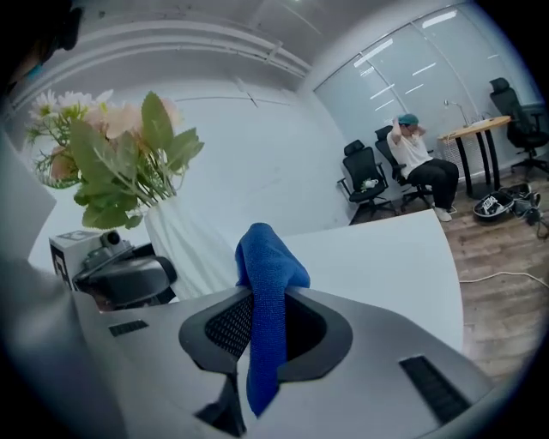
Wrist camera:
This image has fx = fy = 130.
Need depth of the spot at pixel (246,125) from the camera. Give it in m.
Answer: approximately 1.065 m
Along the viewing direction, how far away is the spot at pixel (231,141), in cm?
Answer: approximately 95.2 cm
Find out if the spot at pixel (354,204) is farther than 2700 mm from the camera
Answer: no
